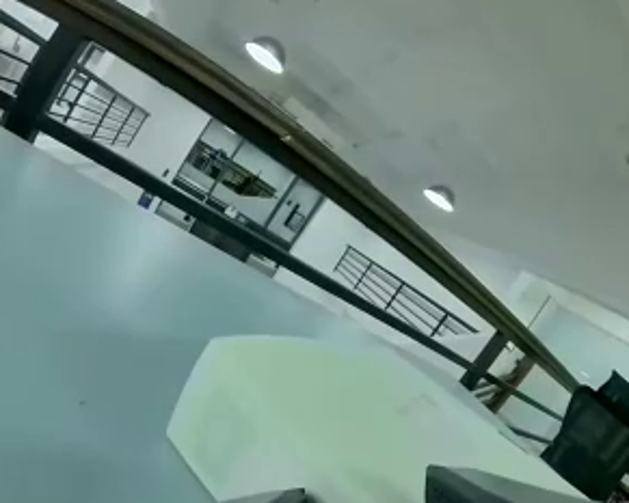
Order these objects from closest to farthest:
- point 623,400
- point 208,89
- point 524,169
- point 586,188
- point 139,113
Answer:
point 208,89, point 623,400, point 586,188, point 524,169, point 139,113

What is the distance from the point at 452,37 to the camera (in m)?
3.115

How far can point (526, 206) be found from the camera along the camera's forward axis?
421.4cm

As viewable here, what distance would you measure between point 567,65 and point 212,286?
3660 millimetres

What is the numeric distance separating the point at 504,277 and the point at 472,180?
5.689 feet

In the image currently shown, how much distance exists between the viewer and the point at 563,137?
3110mm

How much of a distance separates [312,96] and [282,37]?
1.336 meters

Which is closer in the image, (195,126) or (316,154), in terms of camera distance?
(316,154)

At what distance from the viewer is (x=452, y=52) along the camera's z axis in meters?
3.302

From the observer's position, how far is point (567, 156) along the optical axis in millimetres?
3287

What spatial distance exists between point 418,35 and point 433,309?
4.249 meters

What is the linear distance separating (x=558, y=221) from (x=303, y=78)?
4.678 m

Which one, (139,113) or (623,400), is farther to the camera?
(139,113)

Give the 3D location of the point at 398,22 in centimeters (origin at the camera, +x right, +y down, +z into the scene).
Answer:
(84.7, -265.7, 339.3)

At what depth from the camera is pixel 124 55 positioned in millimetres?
539

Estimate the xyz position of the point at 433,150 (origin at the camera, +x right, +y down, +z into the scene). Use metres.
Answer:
(1.895, -1.733, 5.157)

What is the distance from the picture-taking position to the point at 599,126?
2.615 metres

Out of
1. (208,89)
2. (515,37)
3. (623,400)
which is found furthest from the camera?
(515,37)

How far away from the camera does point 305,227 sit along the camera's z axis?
786.3 cm

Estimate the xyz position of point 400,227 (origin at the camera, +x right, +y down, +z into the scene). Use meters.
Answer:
(0.206, -0.061, 0.776)

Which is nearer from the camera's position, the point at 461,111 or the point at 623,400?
the point at 623,400

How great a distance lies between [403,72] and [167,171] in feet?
15.602

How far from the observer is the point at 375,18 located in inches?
138.82
